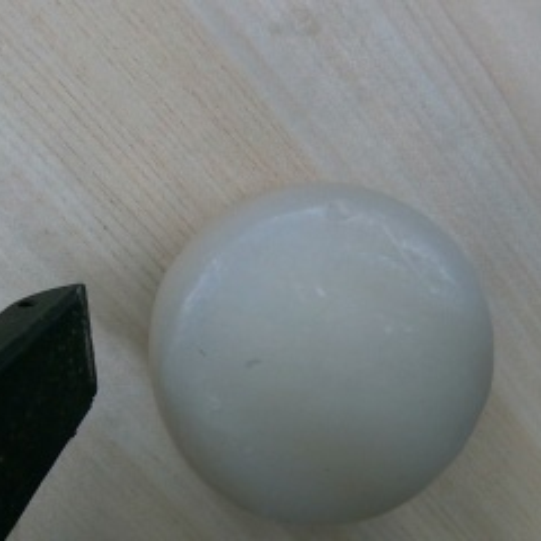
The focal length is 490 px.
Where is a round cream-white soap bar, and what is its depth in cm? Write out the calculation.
Pixel: (321, 332)
Edge pixels: (152, 353), (490, 353)
Size in the image = 490 - 152 = 338 px
Actual size ≈ 6.5 cm
Depth = focal length * actual size / size in the image = 490 * 6.5 / 338 = 9.4 cm
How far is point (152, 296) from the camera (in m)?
0.12
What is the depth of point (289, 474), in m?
0.09
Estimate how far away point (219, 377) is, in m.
0.09
